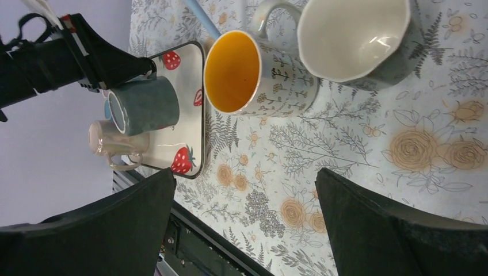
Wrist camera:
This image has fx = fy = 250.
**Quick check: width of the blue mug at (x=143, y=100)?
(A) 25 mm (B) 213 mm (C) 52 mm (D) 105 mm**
(D) 105 mm

